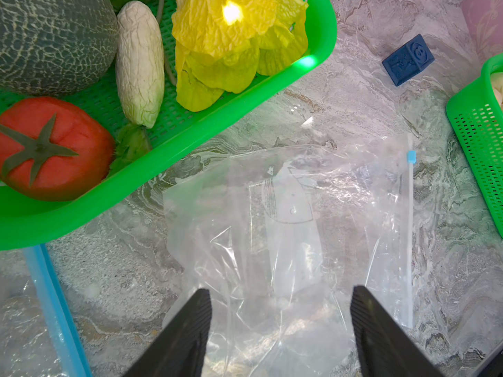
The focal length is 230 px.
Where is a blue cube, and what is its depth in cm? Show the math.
Pixel: (409, 59)
Opposite edges: (399, 48), (418, 74)
Apparent span = √((418 - 399)² + (74 - 48)²) = 32 px
Real span ≈ 5.4 cm
Depth = focal length · real span / apparent span = 230 · 5.4 / 32 = 38.8 cm
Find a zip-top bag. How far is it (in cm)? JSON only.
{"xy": [286, 213], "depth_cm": 31.4}
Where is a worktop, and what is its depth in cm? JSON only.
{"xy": [356, 15], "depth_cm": 44.1}
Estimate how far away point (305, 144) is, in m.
0.346
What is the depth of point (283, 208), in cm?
31.3
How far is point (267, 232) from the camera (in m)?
0.299
